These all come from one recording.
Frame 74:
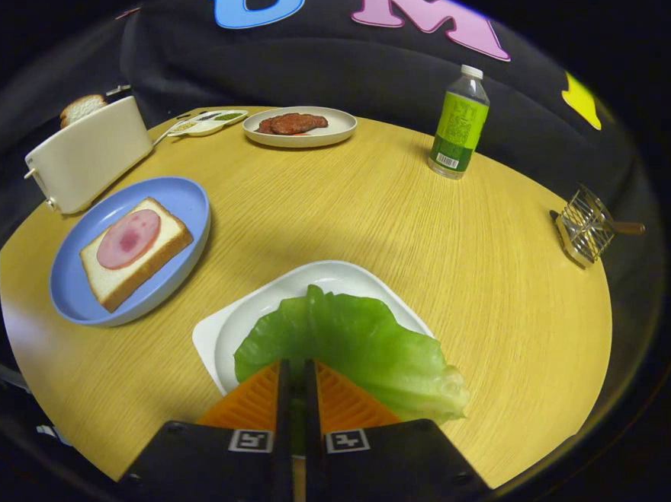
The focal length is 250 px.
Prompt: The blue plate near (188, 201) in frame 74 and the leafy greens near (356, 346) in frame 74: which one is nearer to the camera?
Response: the leafy greens

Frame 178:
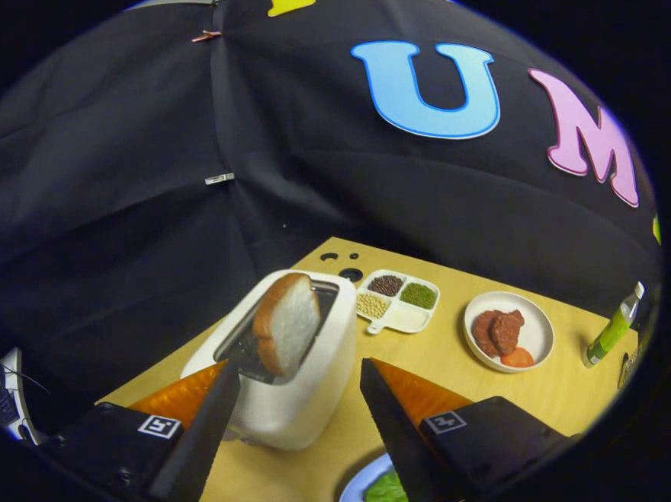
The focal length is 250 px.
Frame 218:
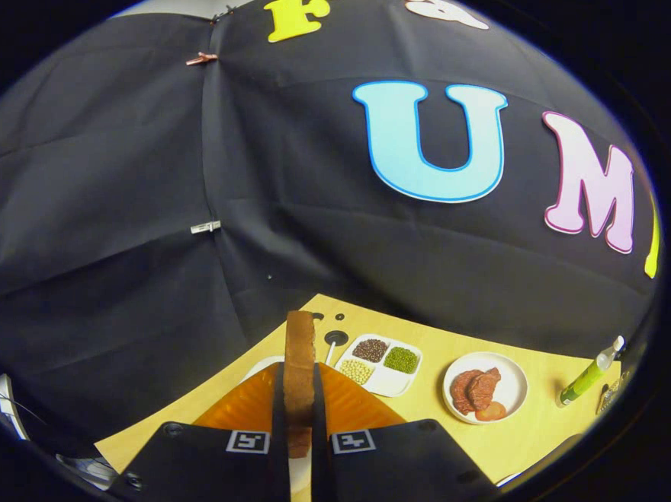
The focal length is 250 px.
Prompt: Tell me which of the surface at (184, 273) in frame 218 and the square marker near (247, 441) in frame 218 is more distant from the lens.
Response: the surface at (184, 273) in frame 218

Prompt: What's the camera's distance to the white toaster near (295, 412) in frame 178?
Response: 143 millimeters

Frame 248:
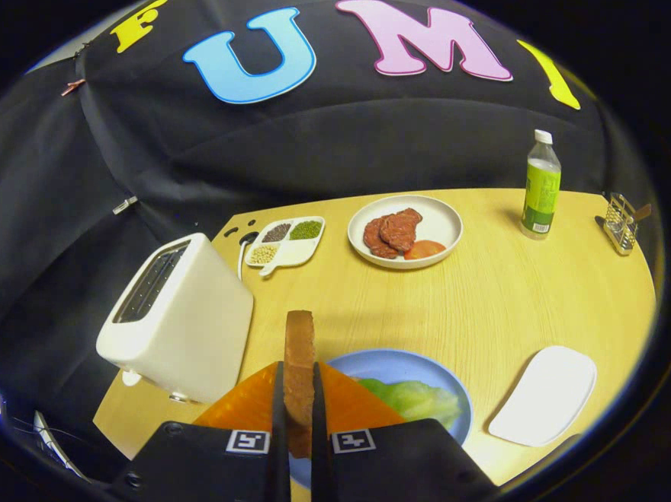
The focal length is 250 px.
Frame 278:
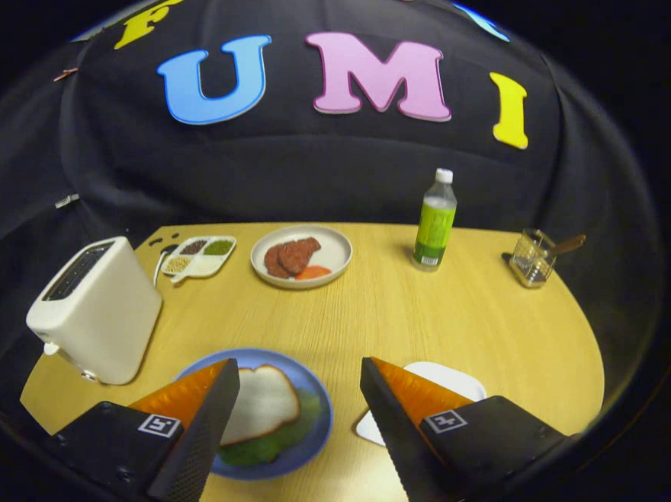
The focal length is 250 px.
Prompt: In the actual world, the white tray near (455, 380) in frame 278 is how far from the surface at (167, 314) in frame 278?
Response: 457 millimeters

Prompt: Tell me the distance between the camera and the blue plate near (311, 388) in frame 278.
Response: 241 millimeters

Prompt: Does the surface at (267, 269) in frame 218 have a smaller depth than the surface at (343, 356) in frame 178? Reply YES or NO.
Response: NO

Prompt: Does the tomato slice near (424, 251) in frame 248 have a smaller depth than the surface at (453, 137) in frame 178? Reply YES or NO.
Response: YES

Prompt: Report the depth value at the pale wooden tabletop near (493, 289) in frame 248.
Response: 292 millimeters

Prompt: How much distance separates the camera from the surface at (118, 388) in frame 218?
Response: 432 millimeters

